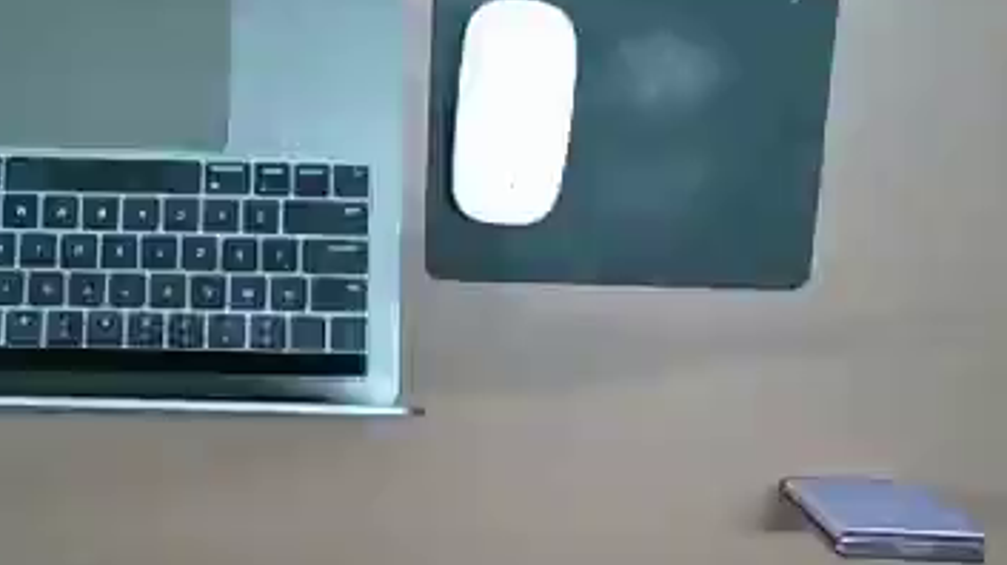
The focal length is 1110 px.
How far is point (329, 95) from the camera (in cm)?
53.2
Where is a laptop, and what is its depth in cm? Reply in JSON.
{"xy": [81, 178], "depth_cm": 52.5}
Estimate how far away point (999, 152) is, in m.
0.58
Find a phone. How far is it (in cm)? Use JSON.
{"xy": [882, 515], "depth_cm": 55.3}
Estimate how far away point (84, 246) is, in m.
0.52
